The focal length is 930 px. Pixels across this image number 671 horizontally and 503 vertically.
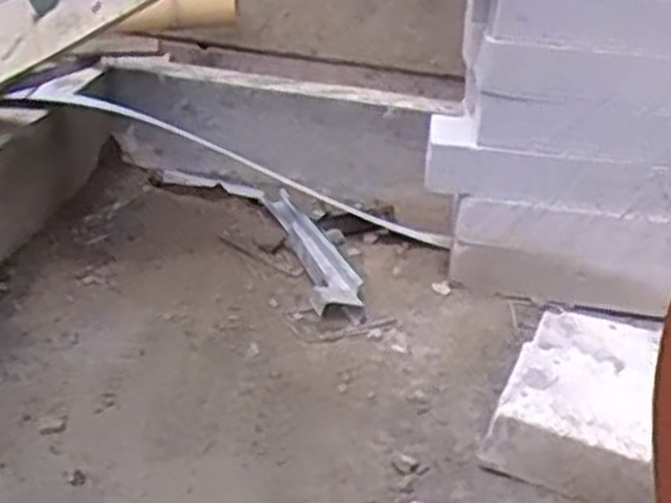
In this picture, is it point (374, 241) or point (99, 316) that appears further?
point (374, 241)

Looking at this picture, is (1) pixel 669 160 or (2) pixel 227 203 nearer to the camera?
(1) pixel 669 160

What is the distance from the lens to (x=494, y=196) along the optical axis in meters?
1.729

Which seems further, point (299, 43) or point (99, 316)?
point (299, 43)

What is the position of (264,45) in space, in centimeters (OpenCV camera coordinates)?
(-17.7, -51.3, 231.4)

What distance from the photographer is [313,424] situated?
1.286m

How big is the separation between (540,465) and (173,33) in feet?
4.734

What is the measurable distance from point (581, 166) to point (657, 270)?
0.766 feet

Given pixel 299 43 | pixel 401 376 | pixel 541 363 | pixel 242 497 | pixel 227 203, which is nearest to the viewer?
pixel 242 497

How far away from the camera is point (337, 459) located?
1.217 metres

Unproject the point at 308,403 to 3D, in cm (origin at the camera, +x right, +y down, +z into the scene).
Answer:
(-3.9, 22.0, 134.0)

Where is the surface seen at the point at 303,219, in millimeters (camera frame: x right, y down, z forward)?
(-66, -65, 1887)

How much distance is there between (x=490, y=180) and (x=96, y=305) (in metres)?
0.742

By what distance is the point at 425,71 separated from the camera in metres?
2.353

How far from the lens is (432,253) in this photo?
1928 millimetres

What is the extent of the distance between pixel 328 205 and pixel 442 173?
330mm

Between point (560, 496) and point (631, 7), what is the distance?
85.4cm

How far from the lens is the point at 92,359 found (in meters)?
1.379

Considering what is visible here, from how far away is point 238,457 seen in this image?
119.7 cm

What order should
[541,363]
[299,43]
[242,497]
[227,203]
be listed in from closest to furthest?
[242,497] < [541,363] < [227,203] < [299,43]

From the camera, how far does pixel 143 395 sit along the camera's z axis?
1.307 m

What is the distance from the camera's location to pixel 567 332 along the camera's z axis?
1.457 metres

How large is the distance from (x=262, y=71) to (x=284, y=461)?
1272 mm
